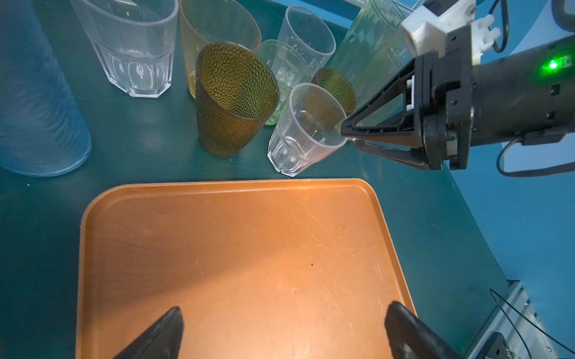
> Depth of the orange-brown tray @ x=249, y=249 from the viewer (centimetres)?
It's roughly 23.1 cm from the lens.
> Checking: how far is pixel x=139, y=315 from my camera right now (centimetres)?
The camera is 17.1 cm from pixel x=139, y=315.
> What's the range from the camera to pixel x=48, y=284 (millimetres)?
It's roughly 156 mm from the lens.
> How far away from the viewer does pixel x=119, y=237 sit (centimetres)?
About 18.2 cm from the camera.
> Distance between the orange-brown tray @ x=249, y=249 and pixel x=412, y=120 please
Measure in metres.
Approximately 0.196 m.
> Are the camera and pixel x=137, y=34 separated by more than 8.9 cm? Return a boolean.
True
